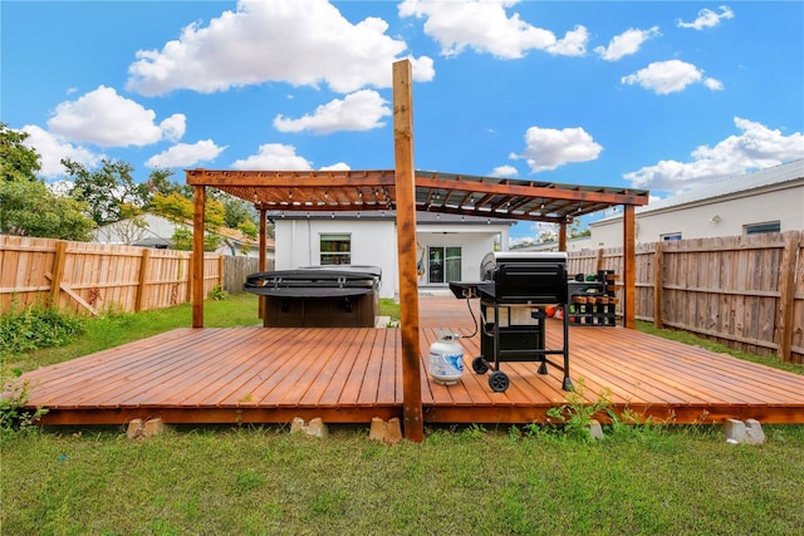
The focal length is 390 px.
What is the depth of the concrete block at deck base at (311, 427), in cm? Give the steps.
Opposite edges: (290, 423), (328, 430)
Actual size: about 24.7 cm
Apparent size = sqrt((328 - 290)^2 + (430 - 423)^2) = 39 px
Distance = focal length * actual size / apparent size = 390 * 24.7 / 39 = 247.0 cm
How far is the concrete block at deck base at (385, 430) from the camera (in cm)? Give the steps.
Opposite edges: (368, 433), (402, 433)
Actual size: about 21.3 cm
Apparent size = 402 - 368 = 34 px
Distance = focal length * actual size / apparent size = 390 * 21.3 / 34 = 244.3 cm
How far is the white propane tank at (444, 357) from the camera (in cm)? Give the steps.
Opposite edges: (446, 329), (446, 385)
Actual size: about 41.2 cm
Apparent size = 385 - 329 = 56 px
Distance = focal length * actual size / apparent size = 390 * 41.2 / 56 = 286.9 cm
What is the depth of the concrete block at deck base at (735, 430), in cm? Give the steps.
Opposite edges: (734, 419), (734, 443)
Actual size: about 16.1 cm
Apparent size = 443 - 419 = 24 px
Distance = focal length * actual size / apparent size = 390 * 16.1 / 24 = 261.6 cm
